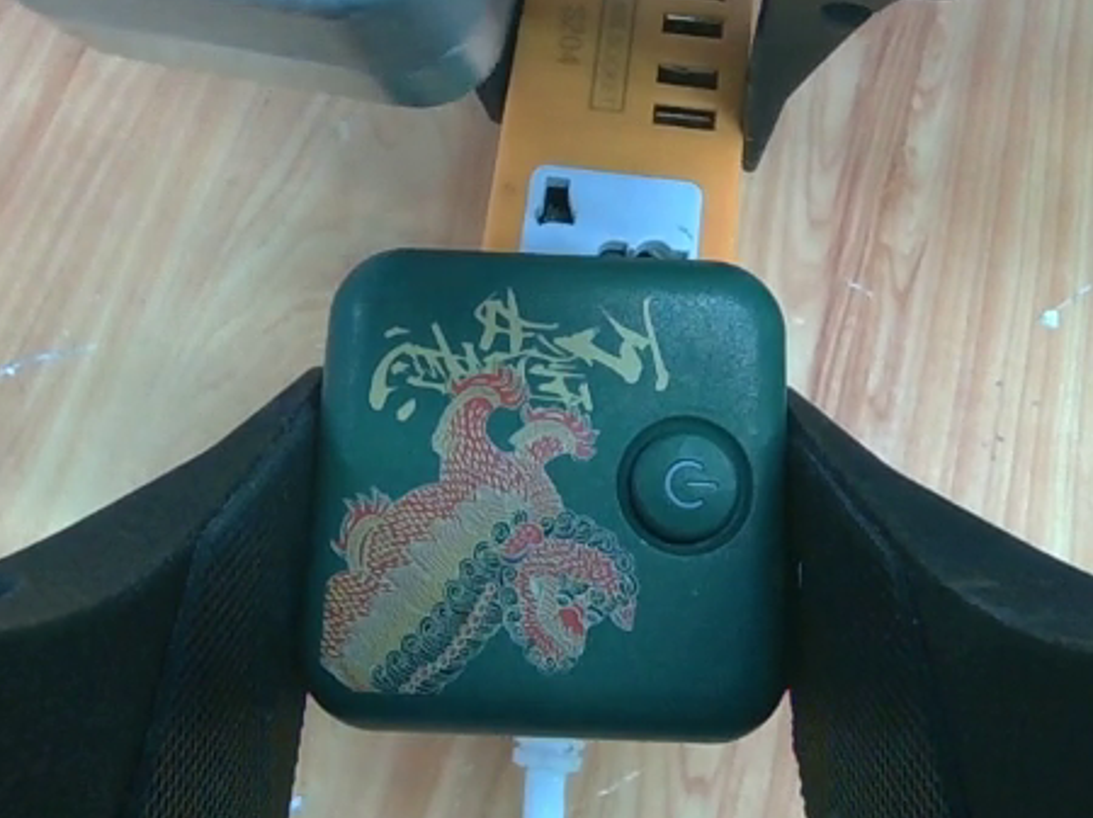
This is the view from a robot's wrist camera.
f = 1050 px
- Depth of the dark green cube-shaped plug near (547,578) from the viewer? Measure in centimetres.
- 11 cm
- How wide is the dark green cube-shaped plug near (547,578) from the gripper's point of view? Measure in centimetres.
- 5 cm
